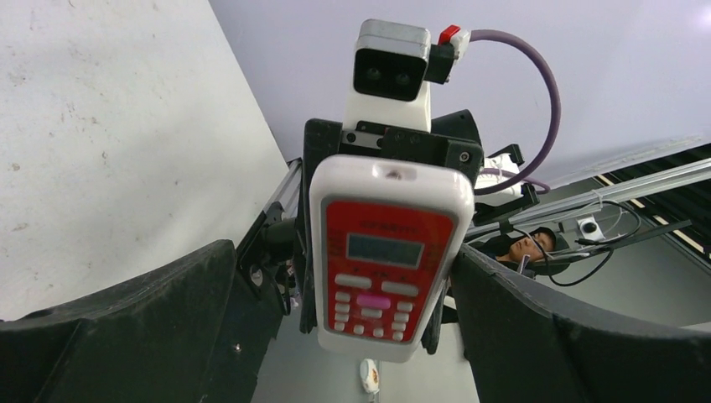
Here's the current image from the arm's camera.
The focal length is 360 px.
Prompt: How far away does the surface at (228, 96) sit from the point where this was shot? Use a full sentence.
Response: Seen from the camera, the surface at (228, 96) lies at a depth of 59.9 centimeters.

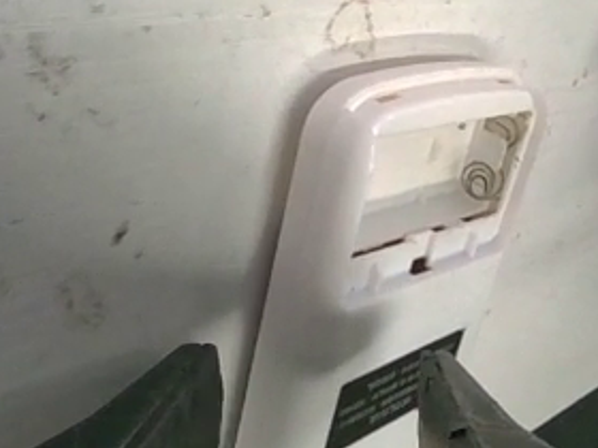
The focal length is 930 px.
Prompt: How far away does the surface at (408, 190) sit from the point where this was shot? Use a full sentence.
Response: Seen from the camera, the surface at (408, 190) lies at a depth of 17.1 centimeters.

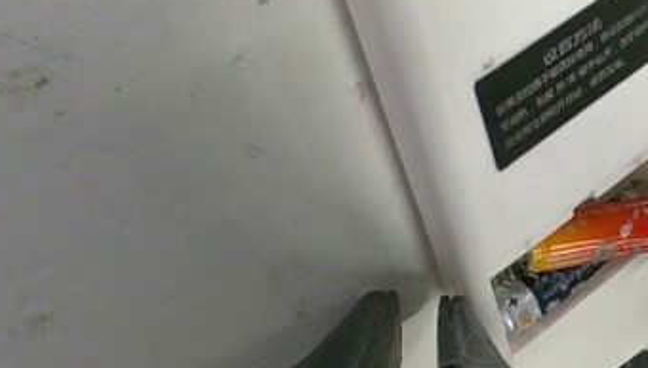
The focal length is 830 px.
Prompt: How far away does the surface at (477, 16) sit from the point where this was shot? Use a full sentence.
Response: Seen from the camera, the surface at (477, 16) lies at a depth of 11.1 centimeters.

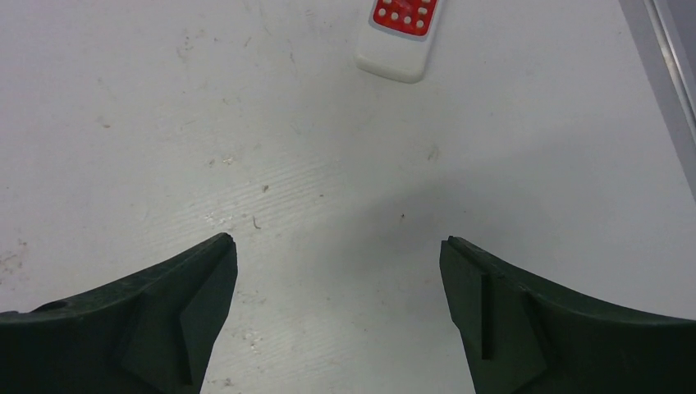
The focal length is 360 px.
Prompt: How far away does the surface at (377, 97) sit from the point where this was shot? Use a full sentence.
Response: Seen from the camera, the surface at (377, 97) lies at a depth of 27.4 centimeters.

